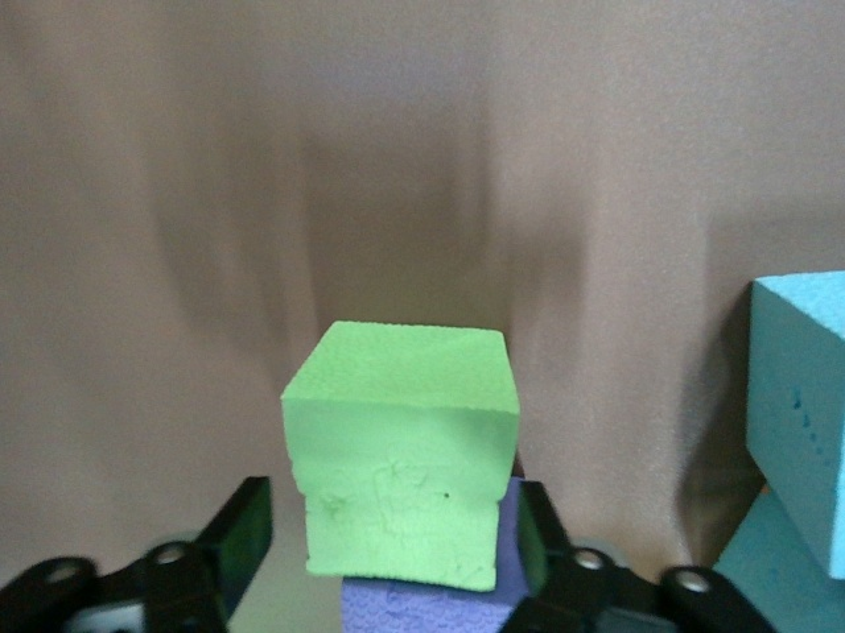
1. What translation, sideways and vertical only, points the jaws at the light blue block at [796, 372]?
1) right: 107mm; up: 52mm
2) left: 107mm; down: 52mm
3) right: 107mm; down: 52mm
4) left: 107mm; up: 52mm
1)
2. What translation, sideways and vertical only, points the jaws at the green block at [400, 412]?
1) right: 4mm; up: 43mm
2) right: 4mm; down: 43mm
1)
